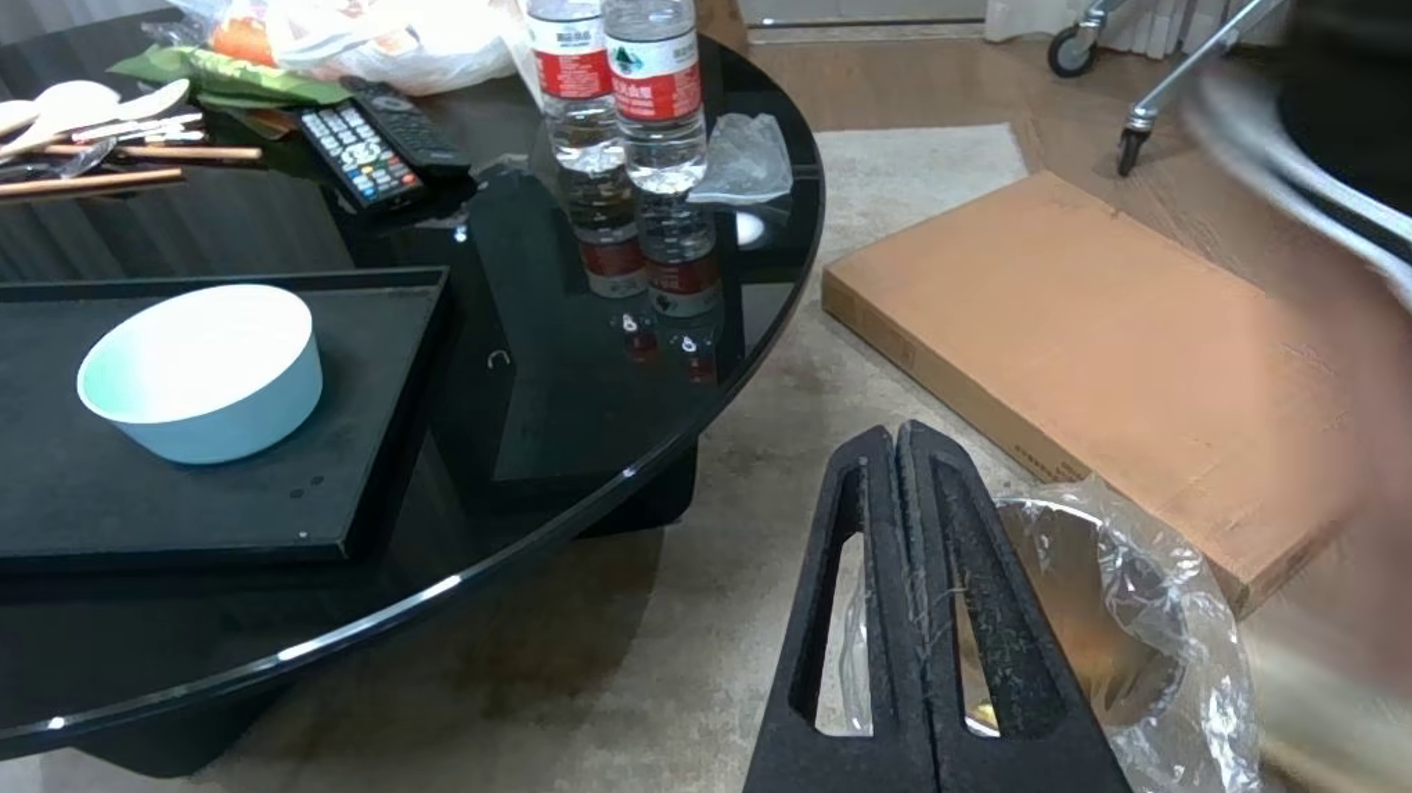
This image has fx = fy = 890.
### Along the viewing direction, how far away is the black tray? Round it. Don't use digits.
Nineteen inches.

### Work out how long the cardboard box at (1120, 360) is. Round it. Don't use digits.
Twenty-seven inches.

